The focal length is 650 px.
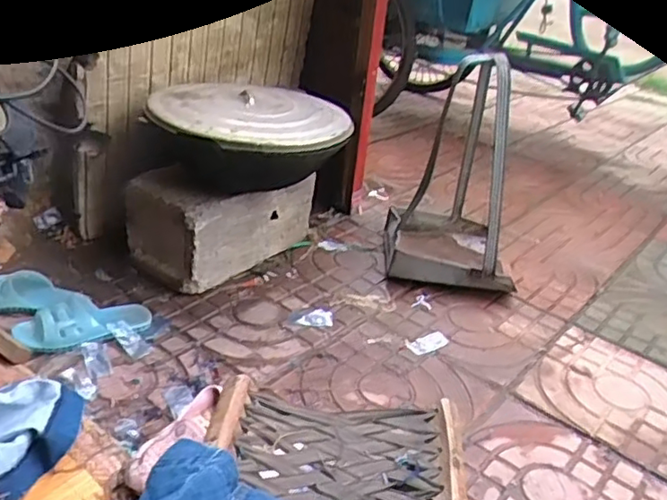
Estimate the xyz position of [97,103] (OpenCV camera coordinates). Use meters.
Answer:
(-0.454, -0.281, 1.244)

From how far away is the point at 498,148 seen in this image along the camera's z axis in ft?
4.15

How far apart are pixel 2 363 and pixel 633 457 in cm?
102.9

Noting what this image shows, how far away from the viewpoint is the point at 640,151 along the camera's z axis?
2267 millimetres

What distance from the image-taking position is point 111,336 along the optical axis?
3.674ft

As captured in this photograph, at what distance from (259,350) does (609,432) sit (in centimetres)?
61.7

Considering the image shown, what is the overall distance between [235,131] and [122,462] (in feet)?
1.81

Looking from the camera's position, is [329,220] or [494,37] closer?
[329,220]

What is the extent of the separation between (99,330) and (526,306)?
868 millimetres

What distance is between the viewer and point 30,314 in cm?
112.0

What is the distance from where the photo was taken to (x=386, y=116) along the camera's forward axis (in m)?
2.55

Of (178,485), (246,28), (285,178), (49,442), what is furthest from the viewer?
(246,28)

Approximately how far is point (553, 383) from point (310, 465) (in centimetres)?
73.9

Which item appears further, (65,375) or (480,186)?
(480,186)

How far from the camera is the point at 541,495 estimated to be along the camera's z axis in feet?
3.14

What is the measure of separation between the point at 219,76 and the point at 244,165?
0.39 metres

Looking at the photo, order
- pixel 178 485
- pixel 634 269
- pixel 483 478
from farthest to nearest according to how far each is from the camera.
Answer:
pixel 634 269, pixel 483 478, pixel 178 485

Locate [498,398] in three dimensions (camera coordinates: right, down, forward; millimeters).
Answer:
(288, 260, 1135)

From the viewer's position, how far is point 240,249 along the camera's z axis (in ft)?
4.38

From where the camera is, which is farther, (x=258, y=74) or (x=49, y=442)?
(x=258, y=74)

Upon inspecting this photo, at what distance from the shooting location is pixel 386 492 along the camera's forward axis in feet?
1.86

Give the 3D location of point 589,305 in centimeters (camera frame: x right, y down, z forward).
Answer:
(57.0, 12.3, 144.2)

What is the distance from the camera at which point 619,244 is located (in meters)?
1.70
